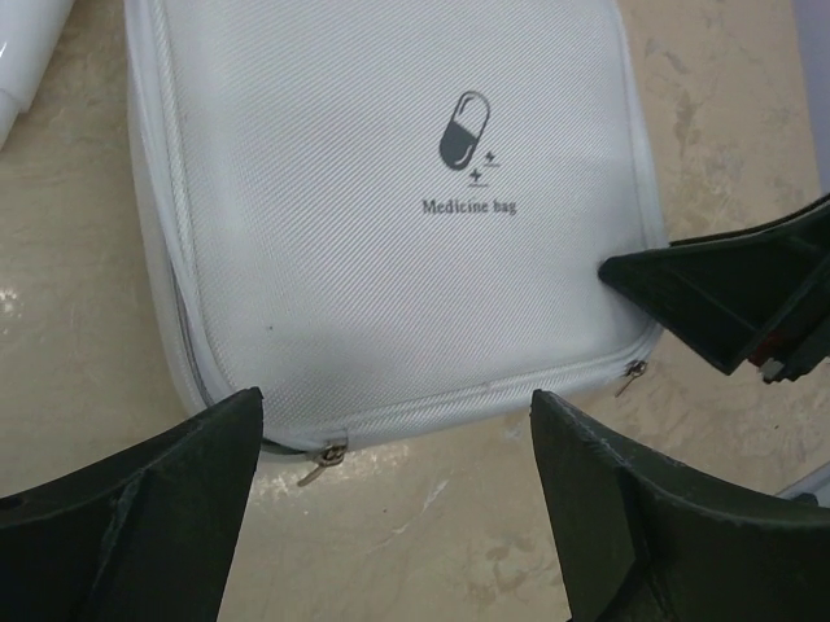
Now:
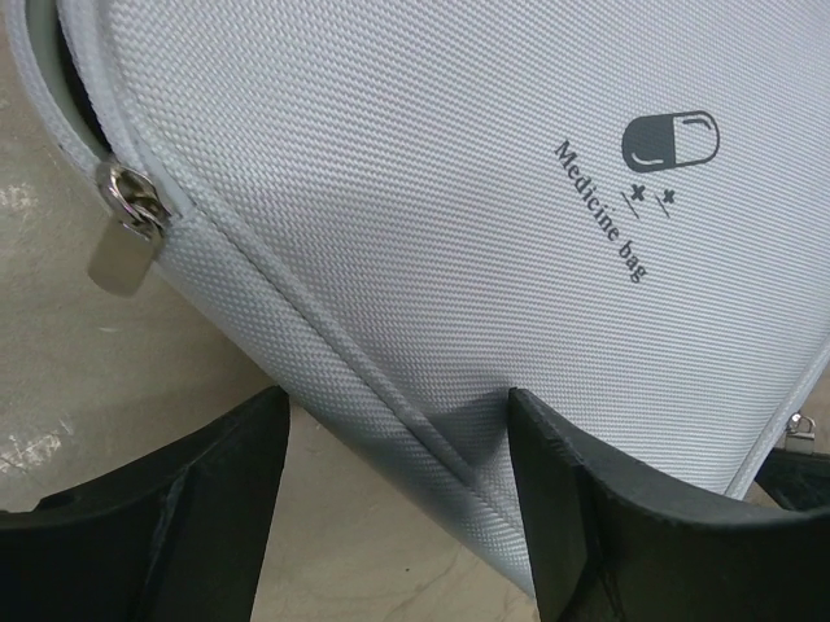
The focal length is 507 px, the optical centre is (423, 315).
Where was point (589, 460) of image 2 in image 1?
on the gripper
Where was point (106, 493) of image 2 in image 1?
on the gripper
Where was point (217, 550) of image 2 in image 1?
on the gripper
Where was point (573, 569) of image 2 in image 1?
on the gripper
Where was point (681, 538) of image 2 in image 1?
on the gripper
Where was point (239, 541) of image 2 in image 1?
on the gripper
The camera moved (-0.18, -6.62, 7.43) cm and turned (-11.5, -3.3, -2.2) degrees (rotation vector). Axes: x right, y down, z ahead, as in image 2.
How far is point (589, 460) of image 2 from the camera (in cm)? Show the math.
Same point in image 1: it moves with the camera, so can't triangulate
Estimated depth ~ 9.1 cm
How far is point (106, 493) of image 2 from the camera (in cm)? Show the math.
Same point in image 1: it moves with the camera, so can't triangulate
Estimated depth ~ 7.6 cm
